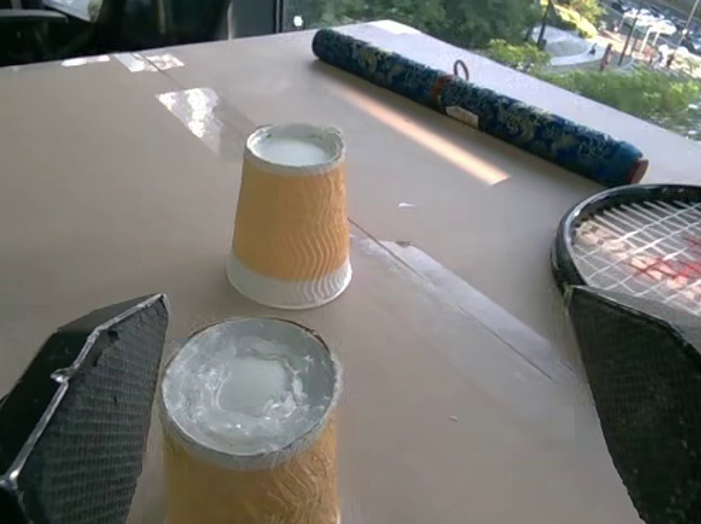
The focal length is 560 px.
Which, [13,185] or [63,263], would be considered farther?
[13,185]

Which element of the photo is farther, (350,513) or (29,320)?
(29,320)

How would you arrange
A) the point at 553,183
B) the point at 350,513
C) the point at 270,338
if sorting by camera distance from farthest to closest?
the point at 553,183 > the point at 350,513 > the point at 270,338

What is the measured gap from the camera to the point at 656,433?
0.256 ft

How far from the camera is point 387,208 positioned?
0.412 m

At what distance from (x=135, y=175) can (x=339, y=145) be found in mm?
198

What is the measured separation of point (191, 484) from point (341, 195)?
0.577 feet

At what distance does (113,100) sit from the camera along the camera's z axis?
1.736 feet

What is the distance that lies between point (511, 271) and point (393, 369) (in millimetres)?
116

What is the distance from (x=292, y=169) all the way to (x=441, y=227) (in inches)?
6.06

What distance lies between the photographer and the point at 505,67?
0.681m

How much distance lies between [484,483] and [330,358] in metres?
0.108

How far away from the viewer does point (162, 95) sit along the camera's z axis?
0.548 m

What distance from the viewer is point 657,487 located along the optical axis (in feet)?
0.257

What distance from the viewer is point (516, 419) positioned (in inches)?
10.64

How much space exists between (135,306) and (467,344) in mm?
242

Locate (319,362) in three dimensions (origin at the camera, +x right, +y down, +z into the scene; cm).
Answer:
(-1.0, 3.2, 17.9)

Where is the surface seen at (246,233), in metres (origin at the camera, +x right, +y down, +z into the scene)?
(-0.055, -0.015, 0.293)

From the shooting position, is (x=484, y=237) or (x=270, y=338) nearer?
(x=270, y=338)

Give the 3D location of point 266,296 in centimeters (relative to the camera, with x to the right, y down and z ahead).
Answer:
(-4.6, 1.9, 30.9)

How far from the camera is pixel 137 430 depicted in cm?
8.3

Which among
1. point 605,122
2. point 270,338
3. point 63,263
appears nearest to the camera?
point 270,338

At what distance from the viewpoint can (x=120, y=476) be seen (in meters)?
0.076
